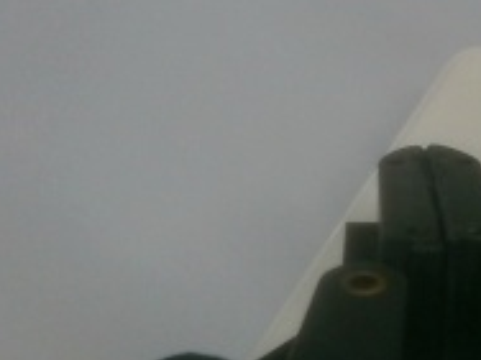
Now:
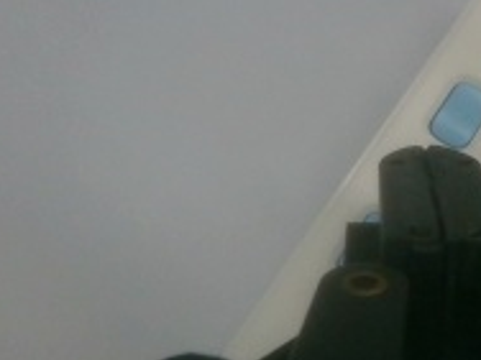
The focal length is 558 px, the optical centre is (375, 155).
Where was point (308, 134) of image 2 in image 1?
[263, 228]
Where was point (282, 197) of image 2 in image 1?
[233, 303]
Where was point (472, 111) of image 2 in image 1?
hidden
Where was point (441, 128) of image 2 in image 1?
hidden
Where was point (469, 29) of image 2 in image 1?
[433, 113]
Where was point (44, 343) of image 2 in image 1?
out of view
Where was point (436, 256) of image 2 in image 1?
on the gripper
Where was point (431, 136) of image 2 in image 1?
hidden
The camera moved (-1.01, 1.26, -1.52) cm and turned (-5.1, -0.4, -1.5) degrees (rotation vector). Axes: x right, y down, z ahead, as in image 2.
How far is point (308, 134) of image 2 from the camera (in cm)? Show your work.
Match in image 1: (263, 228)
Lens distortion: small
Without the rotation = (263, 228) rotated by (5.1, 0.4, 1.5) degrees = (267, 175)
Disparity in x = 267 - 308 = -41 px
Pixels from centre = 267 - 375 = -108 px
Depth = (focal length * move right - pixels from centre * move ahead) / disparity = (558 * (-1.01) - (-108) * (-1.52)) / (-41) = (-563.58 - 164.16) / (-41) = -727.74 / (-41) = 17.7 cm
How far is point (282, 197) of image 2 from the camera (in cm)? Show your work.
Match in image 1: (233, 303)
Lens distortion: small
Without the rotation = (233, 303) rotated by (5.1, 0.4, 1.5) degrees = (237, 247)
Disparity in y = 247 - 197 = 50 px
Pixels from centre = 247 - 155 = 92 px
Depth = (focal length * move down - pixels from centre * move ahead) / disparity = (558 * 1.26 - 92 * (-1.52)) / 50 = (703.08 - (-139.84)) / 50 = 842.92 / 50 = 16.9 cm
